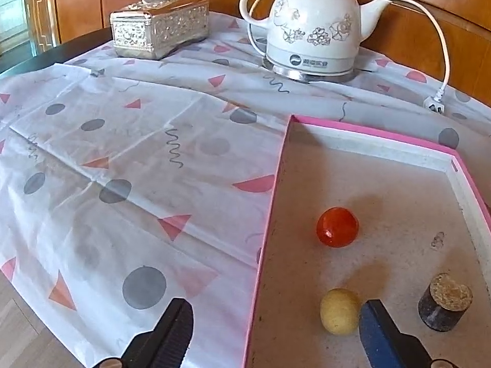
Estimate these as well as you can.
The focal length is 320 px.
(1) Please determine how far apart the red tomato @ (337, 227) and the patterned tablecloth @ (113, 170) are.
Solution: 207 mm
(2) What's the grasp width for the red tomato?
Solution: 30 mm
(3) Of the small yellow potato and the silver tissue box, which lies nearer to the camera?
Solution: The small yellow potato
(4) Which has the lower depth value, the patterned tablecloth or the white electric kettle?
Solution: The patterned tablecloth
